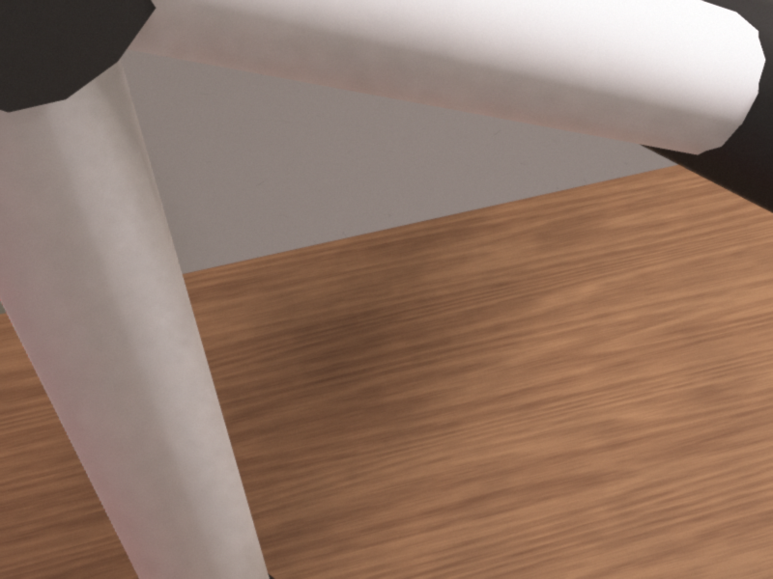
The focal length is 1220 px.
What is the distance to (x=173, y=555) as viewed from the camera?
0.424 meters

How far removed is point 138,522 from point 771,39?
0.258 m

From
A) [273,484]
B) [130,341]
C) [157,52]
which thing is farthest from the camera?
[273,484]

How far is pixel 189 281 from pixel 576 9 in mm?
508

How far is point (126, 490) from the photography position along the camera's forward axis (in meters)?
0.386

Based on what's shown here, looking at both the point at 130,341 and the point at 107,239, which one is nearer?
the point at 107,239

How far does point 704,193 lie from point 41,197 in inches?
25.11

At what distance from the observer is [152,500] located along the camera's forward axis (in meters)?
0.390

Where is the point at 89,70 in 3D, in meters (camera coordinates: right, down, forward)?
(-0.059, -0.043, 0.243)

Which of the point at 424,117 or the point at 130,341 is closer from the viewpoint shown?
the point at 130,341

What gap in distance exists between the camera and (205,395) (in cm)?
37.5

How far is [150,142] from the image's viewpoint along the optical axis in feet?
6.184

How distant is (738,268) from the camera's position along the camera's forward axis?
31.30 inches

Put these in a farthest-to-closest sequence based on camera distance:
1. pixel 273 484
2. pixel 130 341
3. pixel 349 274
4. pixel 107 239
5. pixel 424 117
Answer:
pixel 424 117
pixel 349 274
pixel 273 484
pixel 130 341
pixel 107 239

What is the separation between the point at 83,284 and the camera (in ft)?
0.982

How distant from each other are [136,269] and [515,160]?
1.576 meters

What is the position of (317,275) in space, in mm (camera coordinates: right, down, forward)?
(-45, -9, 796)

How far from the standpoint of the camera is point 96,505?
0.695 meters

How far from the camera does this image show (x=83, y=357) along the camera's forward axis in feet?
1.060

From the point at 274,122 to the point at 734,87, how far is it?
5.157 ft

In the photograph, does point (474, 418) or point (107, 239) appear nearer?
point (107, 239)

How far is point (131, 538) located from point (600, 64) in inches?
8.84

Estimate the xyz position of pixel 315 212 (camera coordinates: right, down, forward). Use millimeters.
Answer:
(-104, -112, 1791)
